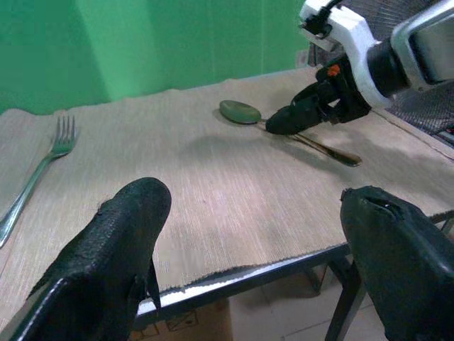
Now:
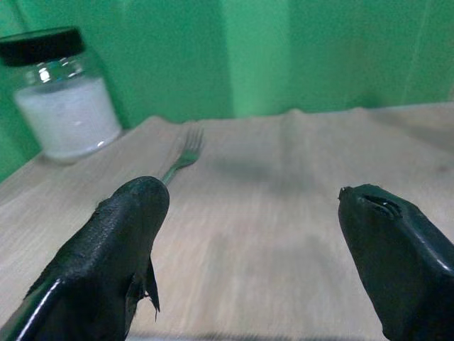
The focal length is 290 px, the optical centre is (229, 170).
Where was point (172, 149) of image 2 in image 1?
[41, 142]
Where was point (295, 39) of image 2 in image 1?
[157, 16]
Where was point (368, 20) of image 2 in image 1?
out of view
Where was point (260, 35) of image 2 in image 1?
[120, 12]
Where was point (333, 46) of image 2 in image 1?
[194, 23]
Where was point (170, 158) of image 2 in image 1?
[41, 151]
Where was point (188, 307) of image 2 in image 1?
hidden
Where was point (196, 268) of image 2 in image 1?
hidden
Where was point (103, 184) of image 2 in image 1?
out of view
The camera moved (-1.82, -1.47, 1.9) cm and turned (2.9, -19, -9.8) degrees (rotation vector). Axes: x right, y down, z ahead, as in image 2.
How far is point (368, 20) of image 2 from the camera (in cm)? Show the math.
Match in image 1: out of view, so can't triangulate
Depth ≈ 35.6 cm
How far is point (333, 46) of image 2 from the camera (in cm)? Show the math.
Match in image 1: (194, 23)
Lens distortion: small
With the camera's turn undone = (194, 23) rotated by (-2.9, 19, 9.8) degrees = (315, 42)
Shift in x = 315 - 333 = -18 px
Pixels from centre = 315 - 229 = 86 px
Depth = (focal length * move right - pixels from centre * move ahead) / shift = (290 * (-1.82) - 86 * 1.9) / (-18) = (-527.8 - 163.4) / (-18) = -691.2 / (-18) = 38.4 cm
